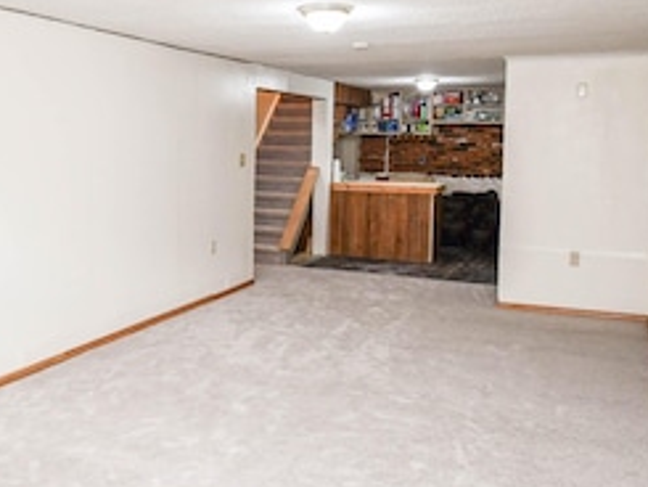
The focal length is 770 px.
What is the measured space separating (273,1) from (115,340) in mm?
2725

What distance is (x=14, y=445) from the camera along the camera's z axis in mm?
3505

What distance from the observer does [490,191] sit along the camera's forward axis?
10665 mm

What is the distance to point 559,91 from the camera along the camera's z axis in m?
6.78

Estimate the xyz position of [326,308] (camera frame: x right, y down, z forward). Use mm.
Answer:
(-20, 529, 6706)

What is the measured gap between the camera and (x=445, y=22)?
4.68 meters

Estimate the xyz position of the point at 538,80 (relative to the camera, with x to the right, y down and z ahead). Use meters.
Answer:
(1.77, -1.41, 6.85)

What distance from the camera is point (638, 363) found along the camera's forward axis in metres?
5.46

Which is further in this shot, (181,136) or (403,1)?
(181,136)

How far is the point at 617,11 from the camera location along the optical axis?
4.44 meters

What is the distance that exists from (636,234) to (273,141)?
4.70 meters

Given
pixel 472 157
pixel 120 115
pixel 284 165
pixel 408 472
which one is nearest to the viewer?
pixel 408 472

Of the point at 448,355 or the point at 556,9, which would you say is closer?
the point at 556,9

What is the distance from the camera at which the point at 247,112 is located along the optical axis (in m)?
7.29

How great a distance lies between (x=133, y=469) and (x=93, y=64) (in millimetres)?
2743

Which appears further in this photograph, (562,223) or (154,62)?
(562,223)

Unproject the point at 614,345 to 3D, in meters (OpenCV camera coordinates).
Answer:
(1.98, 0.68, 5.92)

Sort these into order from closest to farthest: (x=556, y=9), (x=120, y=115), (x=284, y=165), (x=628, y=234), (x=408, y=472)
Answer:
1. (x=408, y=472)
2. (x=556, y=9)
3. (x=120, y=115)
4. (x=628, y=234)
5. (x=284, y=165)

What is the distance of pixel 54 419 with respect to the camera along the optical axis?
152 inches

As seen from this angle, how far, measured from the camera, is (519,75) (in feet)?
22.7

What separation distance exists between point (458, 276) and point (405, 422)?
4.40 m

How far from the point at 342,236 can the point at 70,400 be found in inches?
226

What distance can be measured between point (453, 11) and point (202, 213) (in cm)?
302
